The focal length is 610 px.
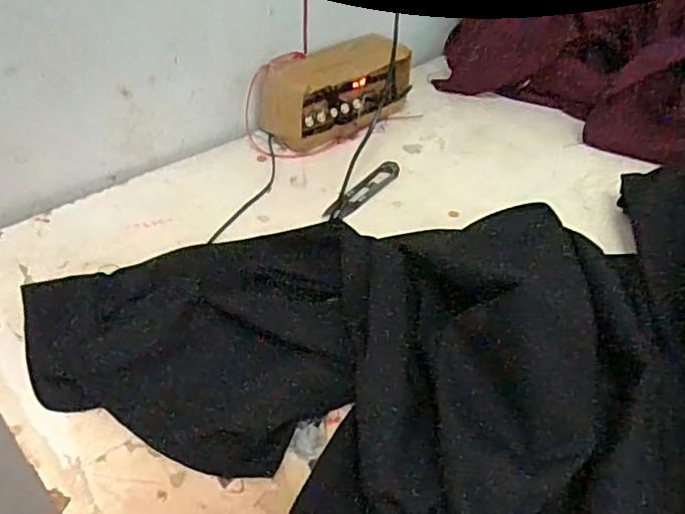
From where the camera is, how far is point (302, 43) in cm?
70.3

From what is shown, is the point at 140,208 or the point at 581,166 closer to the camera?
the point at 140,208

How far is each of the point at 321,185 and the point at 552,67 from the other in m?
0.35

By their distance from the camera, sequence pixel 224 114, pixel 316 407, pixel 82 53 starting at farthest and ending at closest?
1. pixel 224 114
2. pixel 82 53
3. pixel 316 407

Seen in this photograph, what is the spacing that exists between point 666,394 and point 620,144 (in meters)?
0.36

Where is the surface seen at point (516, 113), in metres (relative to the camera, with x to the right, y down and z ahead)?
(0.218, -0.179, 0.758)

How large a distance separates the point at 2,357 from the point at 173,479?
0.551 ft

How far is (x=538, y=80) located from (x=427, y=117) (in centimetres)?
15.5

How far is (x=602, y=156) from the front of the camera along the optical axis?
67.8cm

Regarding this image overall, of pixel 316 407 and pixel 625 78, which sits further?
pixel 625 78

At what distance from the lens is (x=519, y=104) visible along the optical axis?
77.4 cm

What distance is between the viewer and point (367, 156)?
674mm

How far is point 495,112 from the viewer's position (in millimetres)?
758

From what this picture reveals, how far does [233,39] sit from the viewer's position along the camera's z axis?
0.64m

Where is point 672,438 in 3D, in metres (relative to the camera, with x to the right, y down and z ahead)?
(0.212, 0.117, 0.390)

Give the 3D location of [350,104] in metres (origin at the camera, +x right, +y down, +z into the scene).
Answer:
(0.009, -0.177, 0.707)

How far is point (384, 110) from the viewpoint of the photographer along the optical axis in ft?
2.46

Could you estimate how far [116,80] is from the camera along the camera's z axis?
1.881 ft

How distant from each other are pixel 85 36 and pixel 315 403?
38.1 cm

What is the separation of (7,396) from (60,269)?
0.14 m

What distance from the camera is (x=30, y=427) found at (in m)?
0.41

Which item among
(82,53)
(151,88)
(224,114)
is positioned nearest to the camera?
(82,53)
